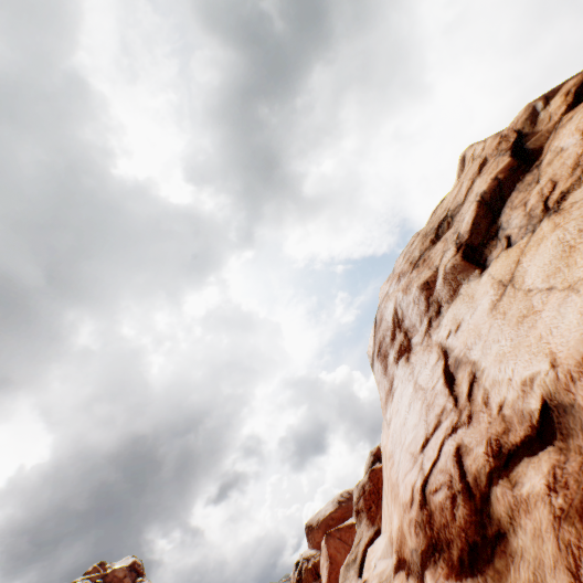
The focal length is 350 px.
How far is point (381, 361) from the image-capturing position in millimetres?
12719

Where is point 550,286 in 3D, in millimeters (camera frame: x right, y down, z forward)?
(4121, -84, 5467)

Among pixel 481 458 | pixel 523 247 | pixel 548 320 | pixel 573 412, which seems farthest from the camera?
pixel 523 247

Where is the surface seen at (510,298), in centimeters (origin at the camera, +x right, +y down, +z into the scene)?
(416, 13, 655)

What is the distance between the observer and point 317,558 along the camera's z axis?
67733 millimetres

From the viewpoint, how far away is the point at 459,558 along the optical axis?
223 inches

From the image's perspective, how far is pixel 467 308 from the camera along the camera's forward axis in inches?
333

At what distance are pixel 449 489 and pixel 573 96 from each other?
31.0ft

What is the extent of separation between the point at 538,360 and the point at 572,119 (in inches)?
235

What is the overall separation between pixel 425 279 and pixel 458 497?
6.57 metres

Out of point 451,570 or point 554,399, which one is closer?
point 554,399

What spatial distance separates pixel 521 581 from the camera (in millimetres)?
4593

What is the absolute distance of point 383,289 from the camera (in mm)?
17148

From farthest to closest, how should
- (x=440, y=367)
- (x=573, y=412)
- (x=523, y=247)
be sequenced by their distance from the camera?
(x=440, y=367) → (x=523, y=247) → (x=573, y=412)

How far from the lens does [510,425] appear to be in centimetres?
542

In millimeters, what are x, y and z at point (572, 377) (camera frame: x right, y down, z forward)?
(3505, 1061, 4307)

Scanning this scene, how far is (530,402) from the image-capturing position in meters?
5.09

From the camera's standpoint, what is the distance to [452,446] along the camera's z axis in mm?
6483

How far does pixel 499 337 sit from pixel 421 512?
358 centimetres

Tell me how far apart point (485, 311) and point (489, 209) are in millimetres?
3596

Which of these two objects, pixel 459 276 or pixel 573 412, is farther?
pixel 459 276

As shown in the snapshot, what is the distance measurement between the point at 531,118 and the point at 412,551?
11384 millimetres

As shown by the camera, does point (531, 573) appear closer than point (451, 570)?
Yes
